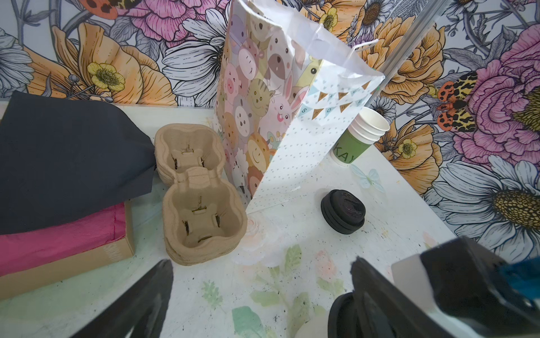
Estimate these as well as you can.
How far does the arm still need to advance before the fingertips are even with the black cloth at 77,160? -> 180 millimeters
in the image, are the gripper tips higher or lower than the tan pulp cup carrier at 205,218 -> lower
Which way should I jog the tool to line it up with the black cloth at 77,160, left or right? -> left
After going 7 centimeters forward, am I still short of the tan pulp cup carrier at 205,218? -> yes
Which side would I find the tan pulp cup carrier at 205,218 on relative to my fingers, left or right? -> left
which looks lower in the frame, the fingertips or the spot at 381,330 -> the spot at 381,330
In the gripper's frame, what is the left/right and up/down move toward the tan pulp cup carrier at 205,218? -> left by 87 millimeters / down by 116 millimeters
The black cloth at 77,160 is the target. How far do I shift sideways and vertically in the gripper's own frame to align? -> left by 257 millimeters / down by 28 millimeters
